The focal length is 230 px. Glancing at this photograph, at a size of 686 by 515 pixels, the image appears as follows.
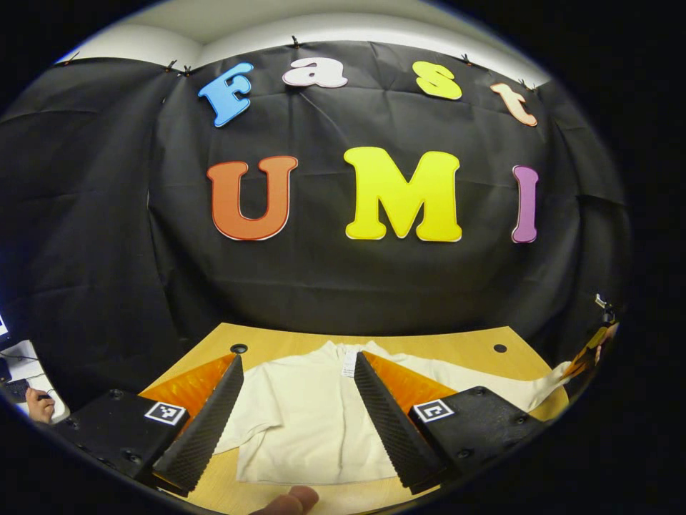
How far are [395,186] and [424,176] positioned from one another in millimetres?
96

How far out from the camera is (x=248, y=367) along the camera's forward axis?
1.676 feet

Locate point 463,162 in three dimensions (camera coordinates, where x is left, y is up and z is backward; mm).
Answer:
(-389, 329, -584)

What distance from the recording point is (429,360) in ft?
1.806

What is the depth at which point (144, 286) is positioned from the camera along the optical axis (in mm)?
618

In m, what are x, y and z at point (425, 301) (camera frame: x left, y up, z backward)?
(-0.267, -0.154, -0.684)

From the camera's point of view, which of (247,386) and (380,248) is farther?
(380,248)

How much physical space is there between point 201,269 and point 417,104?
992mm

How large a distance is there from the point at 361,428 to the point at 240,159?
89.1 cm

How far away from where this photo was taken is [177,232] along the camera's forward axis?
0.653 meters

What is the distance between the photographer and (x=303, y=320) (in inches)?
28.39

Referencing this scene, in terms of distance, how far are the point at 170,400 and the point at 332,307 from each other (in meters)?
0.649

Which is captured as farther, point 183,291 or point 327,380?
point 183,291

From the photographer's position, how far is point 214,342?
0.605m

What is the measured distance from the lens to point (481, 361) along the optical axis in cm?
52.3

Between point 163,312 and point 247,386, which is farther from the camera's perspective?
point 163,312

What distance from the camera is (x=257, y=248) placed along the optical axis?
0.686 metres

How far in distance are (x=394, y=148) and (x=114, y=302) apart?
1120 millimetres

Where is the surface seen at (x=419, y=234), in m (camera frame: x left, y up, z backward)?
(-0.222, 0.075, -0.634)

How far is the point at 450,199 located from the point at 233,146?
718 mm

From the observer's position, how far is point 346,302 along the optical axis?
0.694 meters
